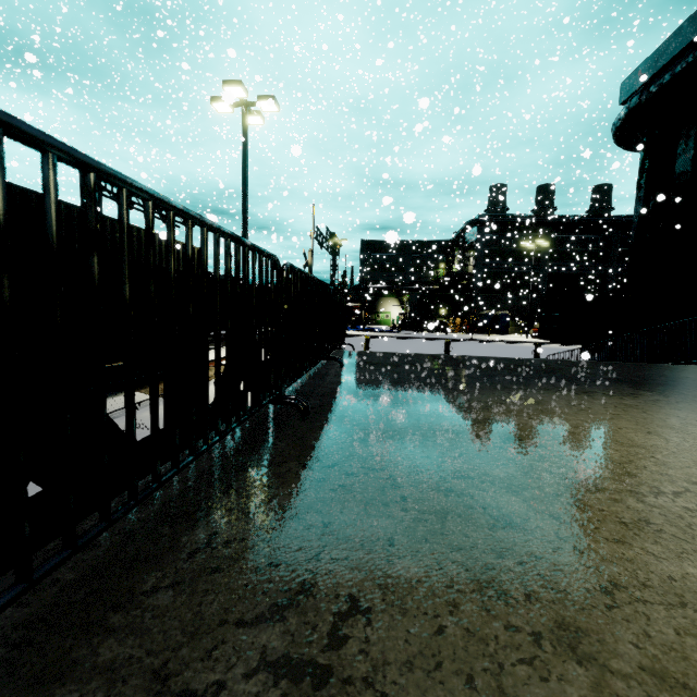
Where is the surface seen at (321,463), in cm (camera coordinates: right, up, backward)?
(-12, -51, -155)

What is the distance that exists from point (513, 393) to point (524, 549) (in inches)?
90.5

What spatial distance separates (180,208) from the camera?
1046 millimetres

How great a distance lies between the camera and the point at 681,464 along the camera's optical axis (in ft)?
5.49

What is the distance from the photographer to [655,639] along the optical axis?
2.44 feet

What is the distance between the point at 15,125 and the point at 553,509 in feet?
5.67

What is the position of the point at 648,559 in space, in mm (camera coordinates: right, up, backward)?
(858, -603, -997)

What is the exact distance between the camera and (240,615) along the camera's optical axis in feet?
2.52

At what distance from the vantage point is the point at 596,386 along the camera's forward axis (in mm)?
3590

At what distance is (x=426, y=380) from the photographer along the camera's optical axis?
3.58 meters

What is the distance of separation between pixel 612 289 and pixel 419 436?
53030 millimetres

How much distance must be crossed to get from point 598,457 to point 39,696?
6.85 feet

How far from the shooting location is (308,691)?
2.04 feet

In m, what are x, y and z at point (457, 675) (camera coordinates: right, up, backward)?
(0.21, -0.62, -0.66)

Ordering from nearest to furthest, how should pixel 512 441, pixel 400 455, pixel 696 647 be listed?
pixel 696 647, pixel 400 455, pixel 512 441

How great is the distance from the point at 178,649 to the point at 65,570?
16.9 inches

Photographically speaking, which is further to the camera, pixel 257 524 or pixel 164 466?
pixel 164 466

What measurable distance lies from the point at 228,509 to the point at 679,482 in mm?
1833

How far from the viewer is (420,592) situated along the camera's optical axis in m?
0.85

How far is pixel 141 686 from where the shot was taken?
62 cm

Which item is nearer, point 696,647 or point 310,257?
point 696,647

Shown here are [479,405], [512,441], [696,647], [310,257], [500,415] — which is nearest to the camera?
[696,647]

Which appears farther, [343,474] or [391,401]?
[391,401]
